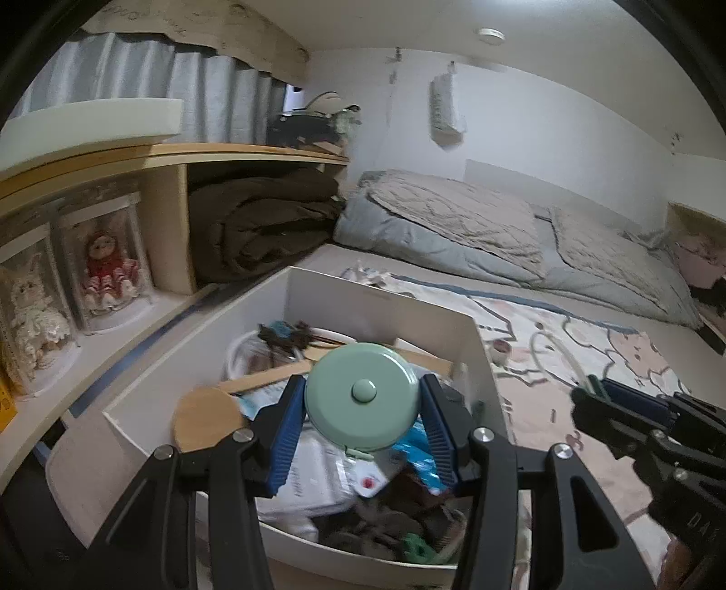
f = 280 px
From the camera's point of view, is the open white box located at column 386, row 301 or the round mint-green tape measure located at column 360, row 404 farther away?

open white box

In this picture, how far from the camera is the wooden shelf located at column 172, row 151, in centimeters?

31.2

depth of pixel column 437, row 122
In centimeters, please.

99.8

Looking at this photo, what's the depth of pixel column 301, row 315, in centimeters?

39.6

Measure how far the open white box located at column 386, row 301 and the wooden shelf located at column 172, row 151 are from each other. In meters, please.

0.412

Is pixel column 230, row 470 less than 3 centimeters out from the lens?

No.

